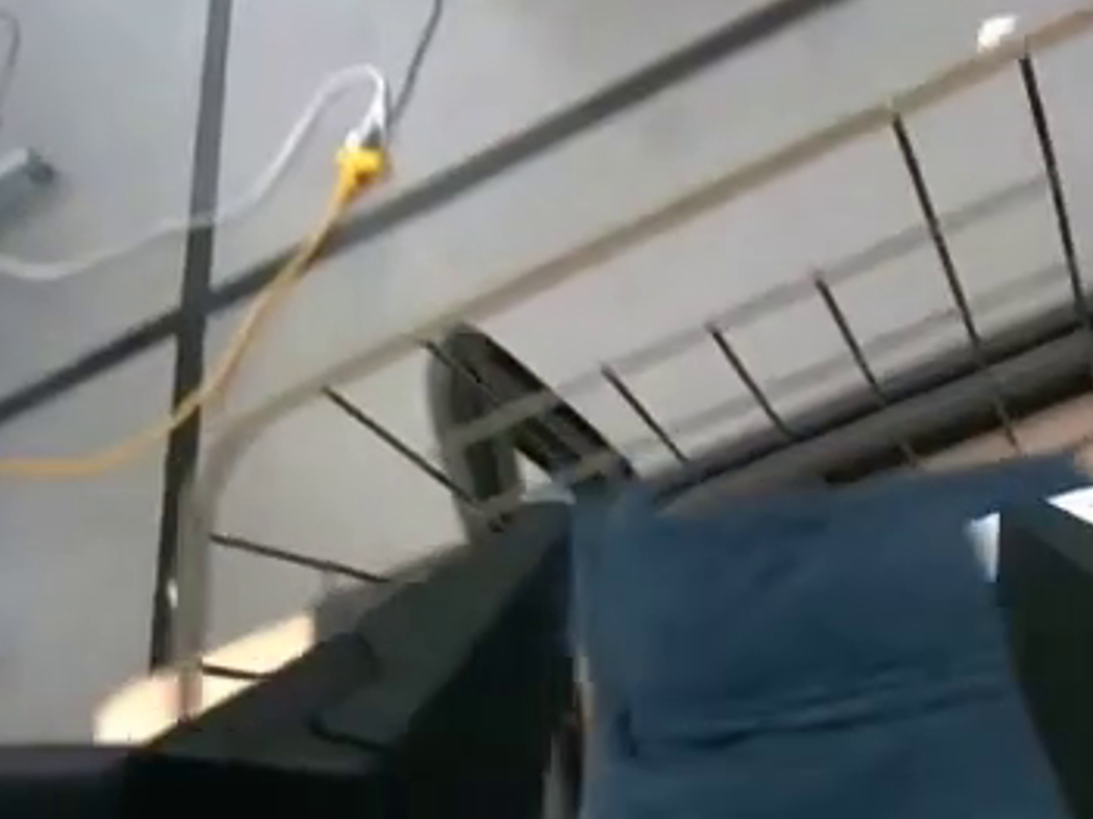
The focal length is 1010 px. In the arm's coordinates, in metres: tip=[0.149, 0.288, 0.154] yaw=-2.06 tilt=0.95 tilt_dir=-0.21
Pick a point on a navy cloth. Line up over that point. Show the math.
Navy cloth: at (817, 764)
Where the gripper would land: (932, 720)
Offset right in the picture ≈ -0.023 m
Offset up in the picture ≈ -0.006 m
Picture right, in the arm's axes = (cos(yaw), sin(yaw)) = (cos(-2.06), sin(-2.06)) = (-0.470, -0.883)
Picture up, in the arm's axes = (-sin(yaw), cos(yaw)) = (0.883, -0.470)
Move = offset right * picture right + offset up * picture up = -0.023 * (-0.470, -0.883) + (-0.006) * (0.883, -0.470) = (0.006, 0.023) m
Target = tip + move = (0.149, 0.288) + (0.006, 0.023) = (0.155, 0.311) m
Length of the move = sqrt(0.006^2 + 0.023^2) = 0.024 m
Lined up already (within 0.02 m)? 0.024 >= 0.02, so no
